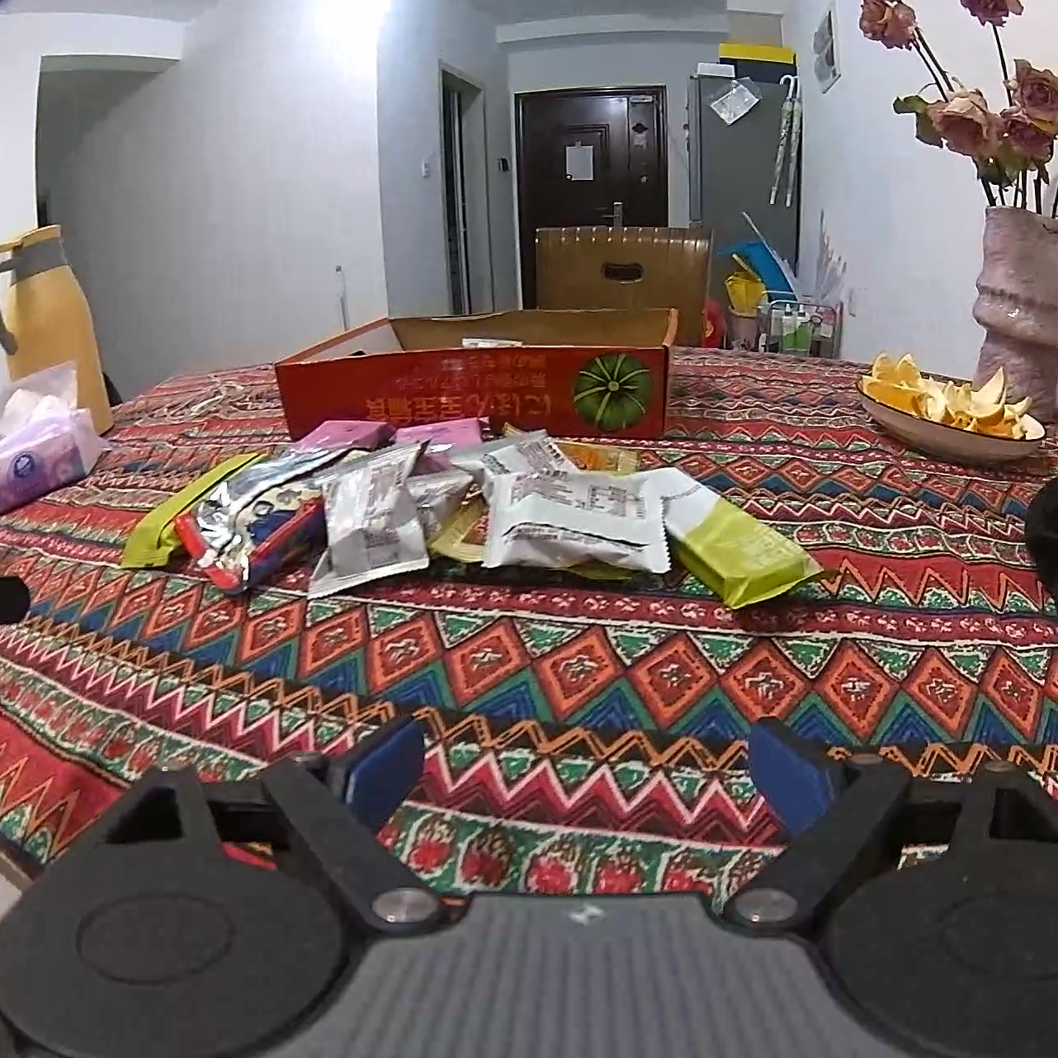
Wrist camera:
Lowering the maximum range of a depth filter until one of the pink packet at (332, 433) or the white packet at (547, 519) is dropped, which goes first?
the pink packet
Suppose the camera were aimed squarely at the pink packet at (332, 433). Which way, right or left, should it pan to center the white packet at (547, 519)?
right
If the pink packet at (332, 433) is tapped gently on its left side as the camera sees it, so it shifts a bit, are the white packet at (547, 519) and the pink packet at (332, 433) further apart or closer together afterwards?
closer together
